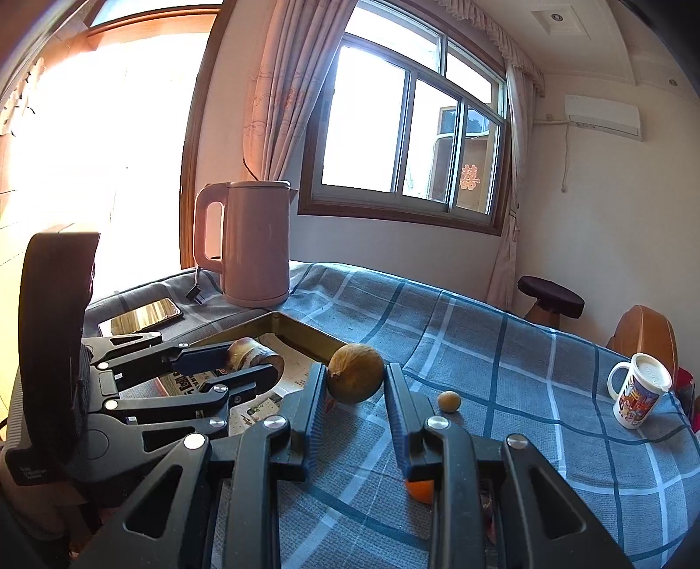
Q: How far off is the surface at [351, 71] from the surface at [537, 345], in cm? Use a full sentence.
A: The segment joining the surface at [537, 345] and the surface at [351, 71] has a length of 152.7 cm.
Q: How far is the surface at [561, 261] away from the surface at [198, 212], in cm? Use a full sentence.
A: Between the surface at [561, 261] and the surface at [198, 212], the distance is 261.2 cm.
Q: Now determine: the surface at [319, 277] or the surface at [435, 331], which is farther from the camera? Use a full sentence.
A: Between the surface at [435, 331] and the surface at [319, 277], the one that lies farther from the camera is the surface at [319, 277].
